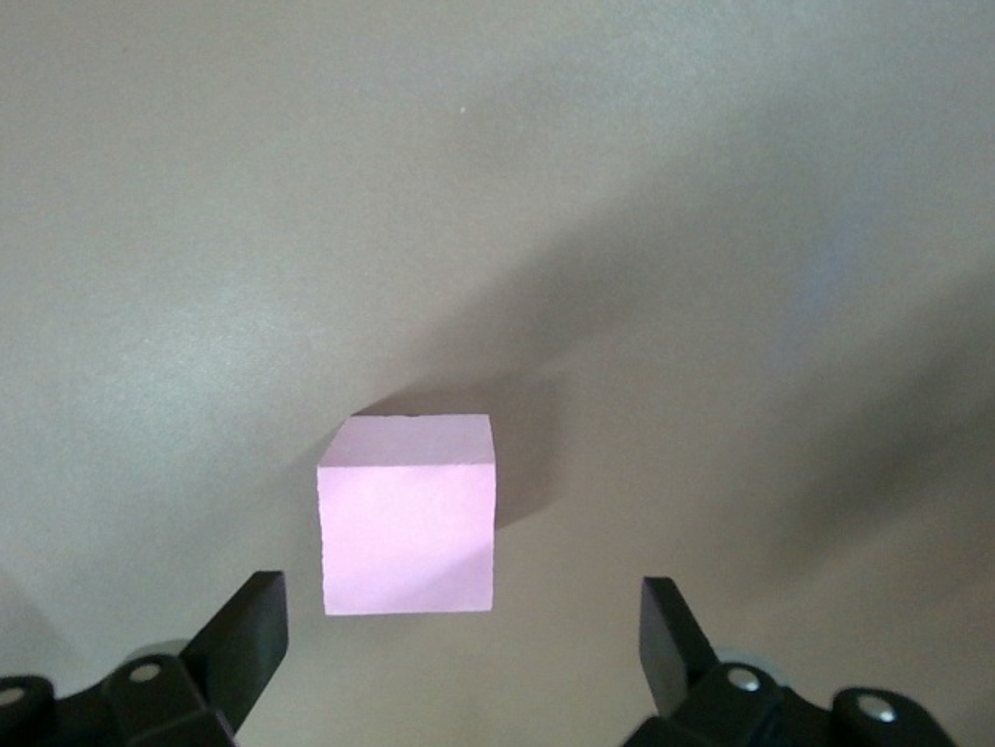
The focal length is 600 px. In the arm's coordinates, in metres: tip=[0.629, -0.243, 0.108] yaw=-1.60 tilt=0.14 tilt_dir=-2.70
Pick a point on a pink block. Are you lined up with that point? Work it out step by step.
Pink block: at (408, 514)
Going straight down, the gripper lands at: (464, 520)
Offset right in the image ~ -0.020 m
Offset up in the image ~ 0.003 m
Image right, in the arm's axes = (cos(yaw), sin(yaw)) = (cos(-1.60), sin(-1.60)) = (-0.029, -1.000)
Image up, in the arm's axes = (-sin(yaw), cos(yaw)) = (1.000, -0.029)
Move = offset right * image right + offset up * image up = -0.020 * (-0.029, -1.000) + 0.003 * (1.000, -0.029) = (0.004, 0.020) m
Goal = tip + move = (0.629, -0.243) + (0.004, 0.020) = (0.633, -0.223) m
Length of the move = sqrt(0.004**2 + 0.020**2) = 0.02040 m
Lined up (within 0.02 m)? 0.02040 >= 0.02, so no
